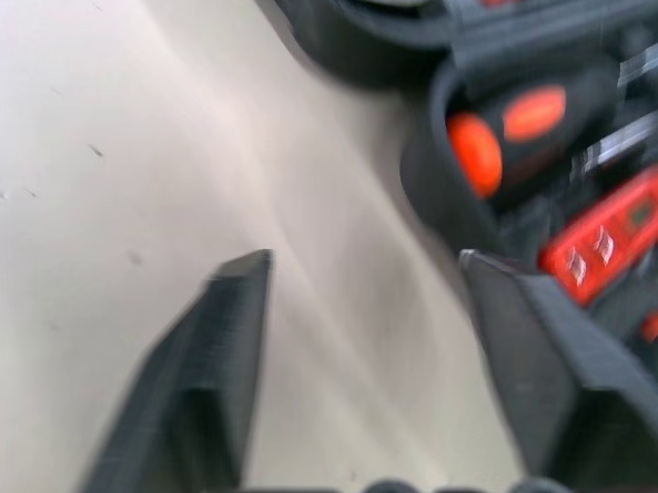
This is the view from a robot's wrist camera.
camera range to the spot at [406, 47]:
0.131 meters
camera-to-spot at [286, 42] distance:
0.143 meters
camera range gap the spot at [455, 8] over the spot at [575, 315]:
0.074 meters
